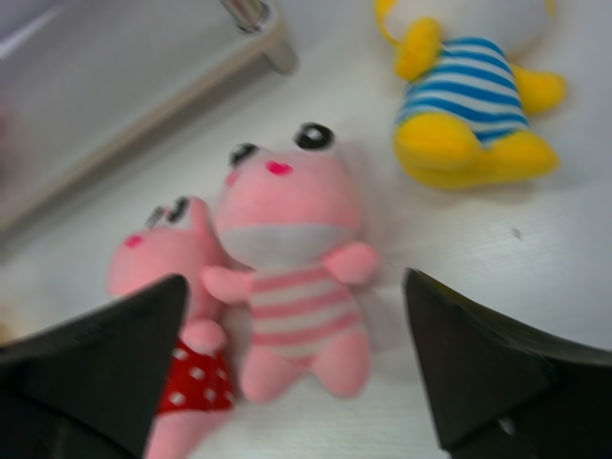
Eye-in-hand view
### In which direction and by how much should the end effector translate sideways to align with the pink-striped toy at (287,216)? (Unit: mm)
7 left

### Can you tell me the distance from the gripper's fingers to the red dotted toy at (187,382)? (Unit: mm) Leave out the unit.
172

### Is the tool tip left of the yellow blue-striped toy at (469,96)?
yes

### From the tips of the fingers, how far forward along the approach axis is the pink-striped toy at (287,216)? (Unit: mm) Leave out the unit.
81

